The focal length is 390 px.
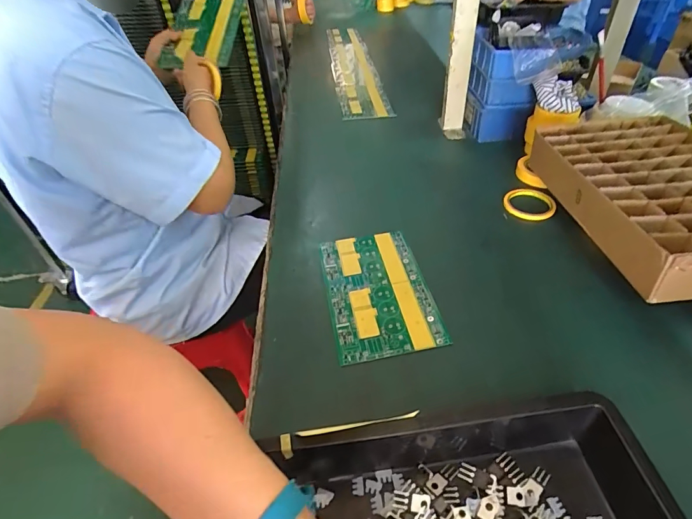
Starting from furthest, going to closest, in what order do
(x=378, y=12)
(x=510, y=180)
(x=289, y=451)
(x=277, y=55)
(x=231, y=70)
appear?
(x=378, y=12) → (x=277, y=55) → (x=231, y=70) → (x=510, y=180) → (x=289, y=451)

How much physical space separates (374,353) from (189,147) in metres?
0.399

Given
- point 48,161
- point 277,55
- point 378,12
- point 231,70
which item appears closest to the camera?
point 48,161

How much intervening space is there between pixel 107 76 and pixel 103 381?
388 millimetres

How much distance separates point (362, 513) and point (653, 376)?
0.384 metres

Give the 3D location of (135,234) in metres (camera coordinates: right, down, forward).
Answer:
(-0.330, -0.040, 0.649)

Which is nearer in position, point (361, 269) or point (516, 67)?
point (361, 269)

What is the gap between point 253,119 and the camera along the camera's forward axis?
129.7 cm

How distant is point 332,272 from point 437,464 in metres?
0.315

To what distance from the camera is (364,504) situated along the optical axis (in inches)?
14.59

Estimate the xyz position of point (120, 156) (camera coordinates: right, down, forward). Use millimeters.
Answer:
(-288, -133, 531)

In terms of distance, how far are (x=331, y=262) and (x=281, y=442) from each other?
0.324 metres

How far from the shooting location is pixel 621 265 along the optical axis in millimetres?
482

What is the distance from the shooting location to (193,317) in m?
0.761

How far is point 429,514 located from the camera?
1.154 ft

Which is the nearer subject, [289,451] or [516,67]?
[289,451]

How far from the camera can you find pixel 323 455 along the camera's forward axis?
399 millimetres

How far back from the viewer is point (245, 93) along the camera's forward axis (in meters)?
1.240

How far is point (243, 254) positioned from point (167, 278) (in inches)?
5.38

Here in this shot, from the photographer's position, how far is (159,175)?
22.07 inches

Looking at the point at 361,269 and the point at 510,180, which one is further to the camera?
the point at 510,180

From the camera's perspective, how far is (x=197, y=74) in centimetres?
80.9

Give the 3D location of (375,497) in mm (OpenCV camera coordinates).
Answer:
(29, 226, 372)
